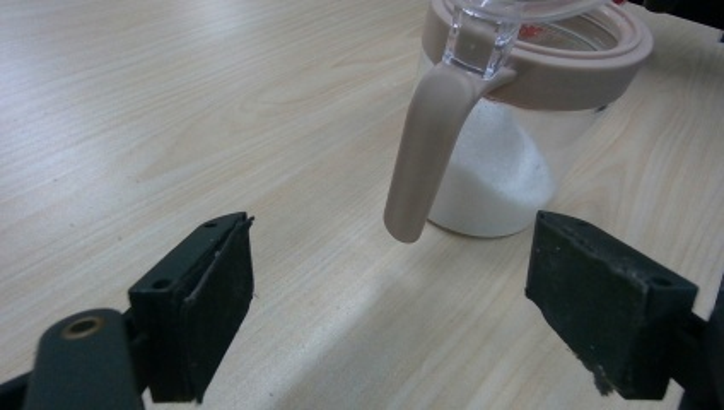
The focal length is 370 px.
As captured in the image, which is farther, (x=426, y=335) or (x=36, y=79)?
(x=36, y=79)

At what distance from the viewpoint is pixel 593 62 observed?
0.377ft

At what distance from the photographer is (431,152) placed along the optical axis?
0.391ft

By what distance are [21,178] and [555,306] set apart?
9.38 inches

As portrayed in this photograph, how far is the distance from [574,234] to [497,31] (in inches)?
2.45

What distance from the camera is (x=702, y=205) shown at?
0.21 meters

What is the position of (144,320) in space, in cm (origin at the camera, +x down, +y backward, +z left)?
(2.0, -6.3, 3.7)

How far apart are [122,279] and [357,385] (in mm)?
106

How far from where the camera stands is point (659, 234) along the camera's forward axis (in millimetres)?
193

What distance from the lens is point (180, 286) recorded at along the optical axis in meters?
0.06

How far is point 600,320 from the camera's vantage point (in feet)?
0.24

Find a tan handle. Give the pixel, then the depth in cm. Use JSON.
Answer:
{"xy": [424, 149], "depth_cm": 12.0}

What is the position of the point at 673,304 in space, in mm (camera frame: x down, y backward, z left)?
(17, -62, -53)

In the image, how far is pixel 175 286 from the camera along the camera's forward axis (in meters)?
0.06

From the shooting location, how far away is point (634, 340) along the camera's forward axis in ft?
0.21

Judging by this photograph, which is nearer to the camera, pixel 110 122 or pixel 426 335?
pixel 426 335

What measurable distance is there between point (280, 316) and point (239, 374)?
2.5 cm
